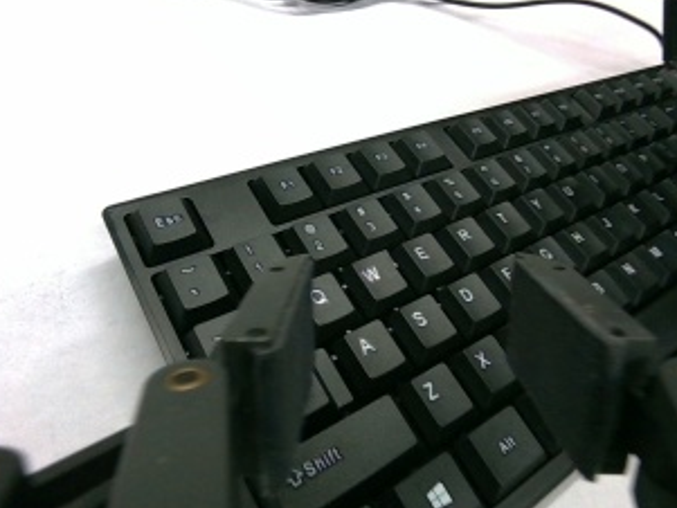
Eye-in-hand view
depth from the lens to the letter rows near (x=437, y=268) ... 150 mm
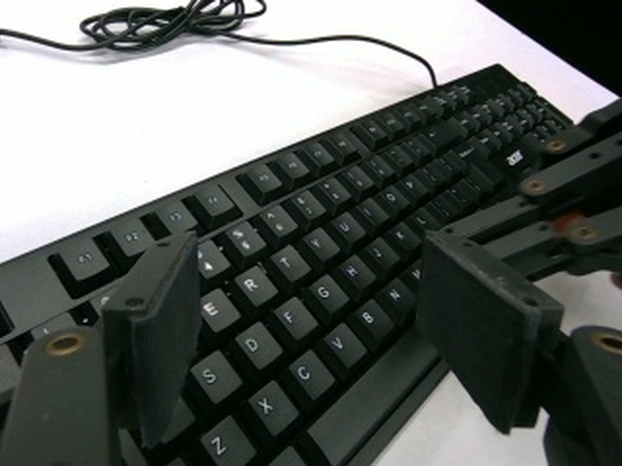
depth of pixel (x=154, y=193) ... 196 mm
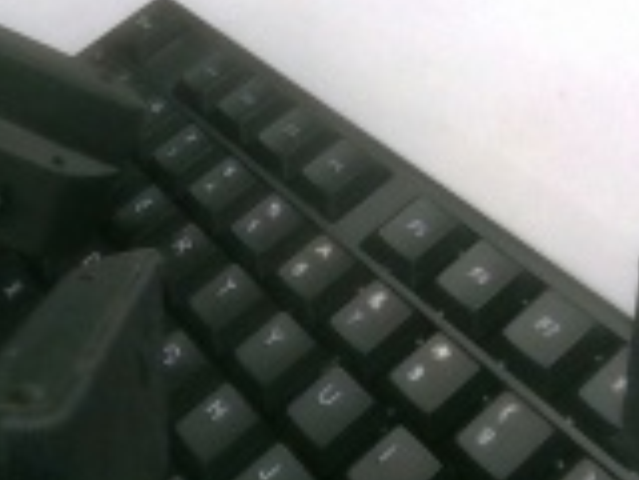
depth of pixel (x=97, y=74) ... 202 mm
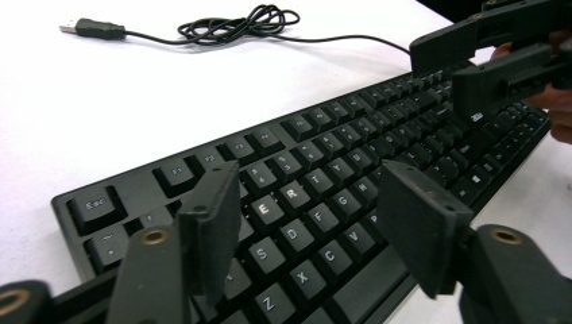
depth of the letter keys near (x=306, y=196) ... 160 mm
